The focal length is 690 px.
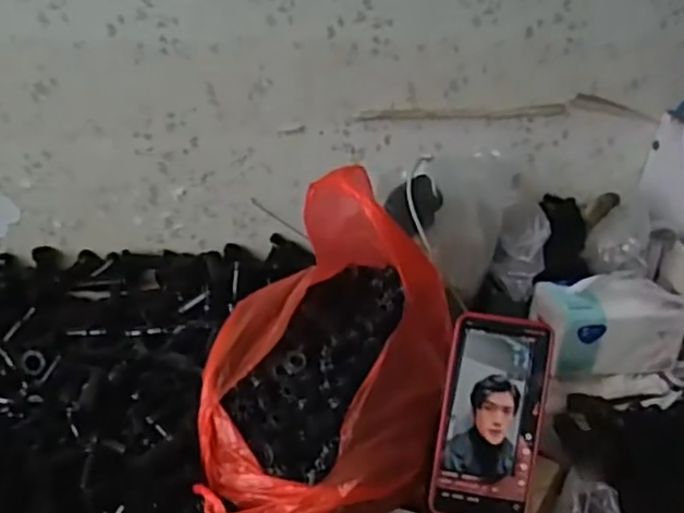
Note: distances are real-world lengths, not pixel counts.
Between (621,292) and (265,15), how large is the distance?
1.548 ft

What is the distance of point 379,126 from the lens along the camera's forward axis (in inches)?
32.74

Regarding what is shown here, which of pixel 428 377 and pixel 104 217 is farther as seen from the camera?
pixel 104 217

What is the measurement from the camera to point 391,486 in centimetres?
52.1

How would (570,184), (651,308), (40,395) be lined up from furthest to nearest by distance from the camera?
(570,184) → (651,308) → (40,395)

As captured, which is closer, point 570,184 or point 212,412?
point 212,412

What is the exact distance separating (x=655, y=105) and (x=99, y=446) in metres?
0.753

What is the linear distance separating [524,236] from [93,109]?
1.613 ft

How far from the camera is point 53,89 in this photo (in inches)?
29.33

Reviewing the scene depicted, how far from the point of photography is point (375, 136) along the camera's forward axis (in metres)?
0.836

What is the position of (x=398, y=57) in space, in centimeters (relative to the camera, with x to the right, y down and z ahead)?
(6.0, -20.9, 79.7)

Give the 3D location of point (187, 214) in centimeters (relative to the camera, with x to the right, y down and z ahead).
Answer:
(-18.5, -4.4, 83.5)

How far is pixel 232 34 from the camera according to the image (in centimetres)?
75.4

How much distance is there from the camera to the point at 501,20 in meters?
0.806

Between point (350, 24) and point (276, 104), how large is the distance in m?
0.114

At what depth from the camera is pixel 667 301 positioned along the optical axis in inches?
29.61

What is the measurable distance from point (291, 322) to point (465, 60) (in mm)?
392

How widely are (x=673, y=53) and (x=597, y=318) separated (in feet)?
1.165

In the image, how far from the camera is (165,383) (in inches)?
23.52

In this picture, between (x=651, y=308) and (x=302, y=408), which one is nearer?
(x=302, y=408)

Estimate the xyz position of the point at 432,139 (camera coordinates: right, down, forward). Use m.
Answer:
(0.108, -0.130, 0.853)

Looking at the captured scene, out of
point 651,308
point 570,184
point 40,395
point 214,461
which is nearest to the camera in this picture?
point 214,461

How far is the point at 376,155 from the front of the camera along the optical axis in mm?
848
